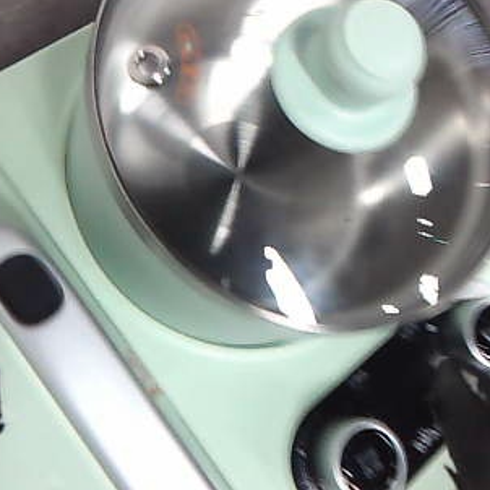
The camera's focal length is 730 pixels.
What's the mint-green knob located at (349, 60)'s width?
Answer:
4.4 centimetres
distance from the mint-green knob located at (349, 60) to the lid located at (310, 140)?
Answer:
3.0 centimetres
